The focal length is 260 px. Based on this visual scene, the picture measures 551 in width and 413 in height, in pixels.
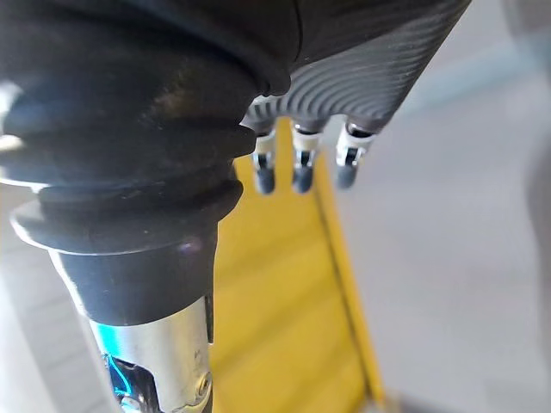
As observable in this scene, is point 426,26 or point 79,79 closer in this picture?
point 79,79

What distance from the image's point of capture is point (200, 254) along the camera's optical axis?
0.077 metres

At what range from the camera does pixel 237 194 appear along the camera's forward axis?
79mm

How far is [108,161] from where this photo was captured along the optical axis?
1.92 inches

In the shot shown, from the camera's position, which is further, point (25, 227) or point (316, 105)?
point (316, 105)

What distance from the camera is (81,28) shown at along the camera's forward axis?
0.040 meters

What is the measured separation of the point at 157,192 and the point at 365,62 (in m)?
0.069

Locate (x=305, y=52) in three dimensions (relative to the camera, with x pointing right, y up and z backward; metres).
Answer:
(0.010, 0.042, -0.067)

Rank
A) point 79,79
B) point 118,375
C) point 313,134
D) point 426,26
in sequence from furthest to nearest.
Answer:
point 313,134 > point 118,375 > point 426,26 > point 79,79

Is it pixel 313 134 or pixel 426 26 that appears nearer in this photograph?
pixel 426 26

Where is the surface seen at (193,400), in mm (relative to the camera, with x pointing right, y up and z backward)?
(-29, -72, -103)

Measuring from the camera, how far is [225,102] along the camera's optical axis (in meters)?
0.060

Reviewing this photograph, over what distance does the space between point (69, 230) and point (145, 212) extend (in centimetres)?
1.5

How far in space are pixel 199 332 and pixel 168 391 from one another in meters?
0.023

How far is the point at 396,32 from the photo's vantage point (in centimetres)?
6.4

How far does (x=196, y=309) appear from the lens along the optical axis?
0.086m

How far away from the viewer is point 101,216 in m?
0.057

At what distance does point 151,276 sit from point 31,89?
48mm

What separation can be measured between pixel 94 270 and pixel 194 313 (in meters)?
0.033

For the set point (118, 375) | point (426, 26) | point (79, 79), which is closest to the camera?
point (79, 79)

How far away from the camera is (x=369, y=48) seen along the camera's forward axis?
7.0 centimetres

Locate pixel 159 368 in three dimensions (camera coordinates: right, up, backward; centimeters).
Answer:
(-3.6, -5.0, -8.6)
